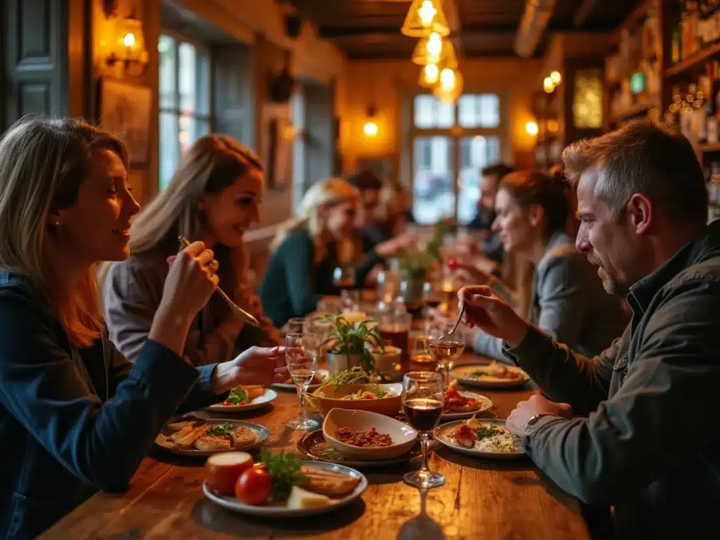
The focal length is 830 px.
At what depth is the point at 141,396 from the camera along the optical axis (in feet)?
4.88

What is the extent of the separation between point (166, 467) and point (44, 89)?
3.11m

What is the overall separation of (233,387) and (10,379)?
650 millimetres

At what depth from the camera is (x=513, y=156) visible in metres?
12.5

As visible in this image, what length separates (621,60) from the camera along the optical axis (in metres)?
7.90

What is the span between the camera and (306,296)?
4575mm

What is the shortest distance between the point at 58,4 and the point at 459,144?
927 cm

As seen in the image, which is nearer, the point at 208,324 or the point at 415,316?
the point at 208,324

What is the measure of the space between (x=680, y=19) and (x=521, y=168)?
6095mm

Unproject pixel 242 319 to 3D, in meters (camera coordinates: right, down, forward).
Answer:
(-0.40, 0.17, 2.81)

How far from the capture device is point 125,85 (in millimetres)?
4815

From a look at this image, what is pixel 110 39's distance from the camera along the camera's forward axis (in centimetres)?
468

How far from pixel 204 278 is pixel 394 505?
58 cm

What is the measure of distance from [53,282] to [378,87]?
37.1 feet

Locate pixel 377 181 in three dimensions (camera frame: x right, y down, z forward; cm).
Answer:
(16, -80, 751)

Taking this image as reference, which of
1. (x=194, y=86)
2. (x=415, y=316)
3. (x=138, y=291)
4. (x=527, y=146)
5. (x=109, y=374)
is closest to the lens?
(x=109, y=374)

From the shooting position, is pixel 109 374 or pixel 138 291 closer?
pixel 109 374

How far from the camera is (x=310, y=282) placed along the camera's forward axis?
15.2 feet

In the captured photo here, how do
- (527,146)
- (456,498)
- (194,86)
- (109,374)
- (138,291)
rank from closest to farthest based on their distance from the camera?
(456,498), (109,374), (138,291), (194,86), (527,146)

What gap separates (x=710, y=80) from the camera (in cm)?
436

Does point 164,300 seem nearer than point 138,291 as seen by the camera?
Yes

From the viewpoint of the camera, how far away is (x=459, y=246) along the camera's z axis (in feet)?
16.2

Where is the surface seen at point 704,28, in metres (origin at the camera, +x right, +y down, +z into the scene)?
(1.81, -1.27, 4.34)
